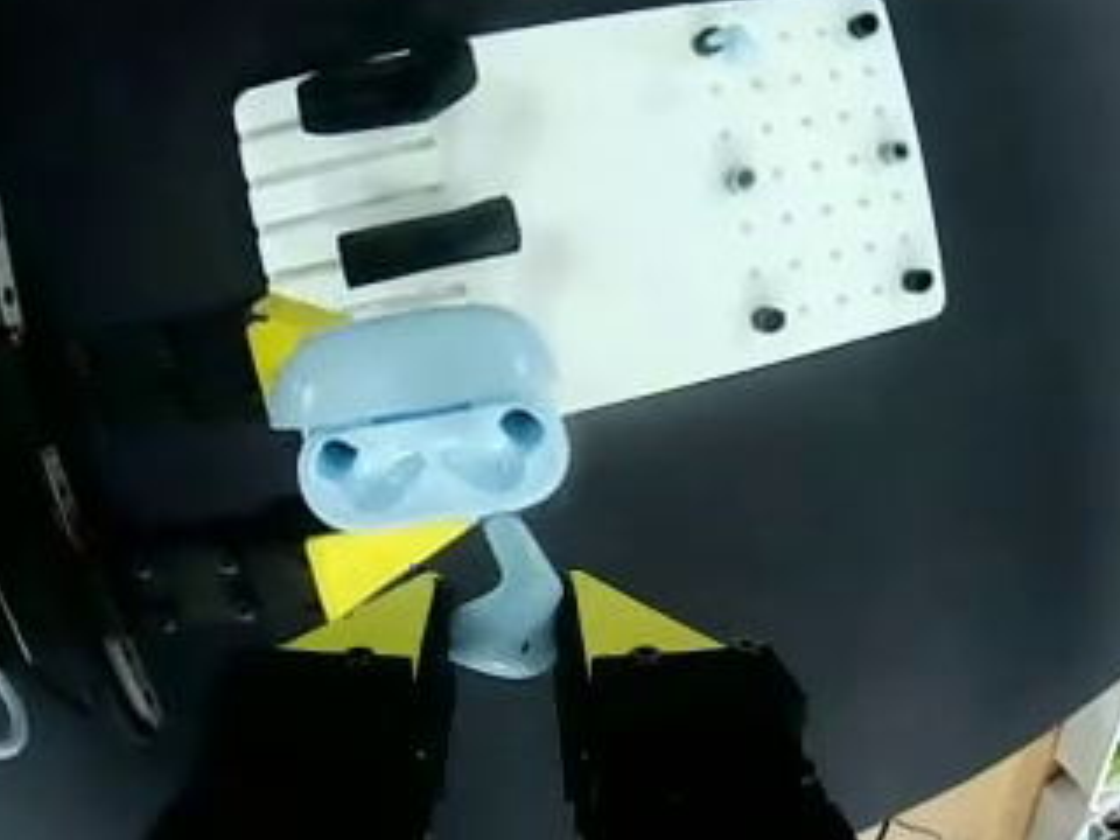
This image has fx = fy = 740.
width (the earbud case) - 4.4 centimetres
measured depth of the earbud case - 11.7 centimetres
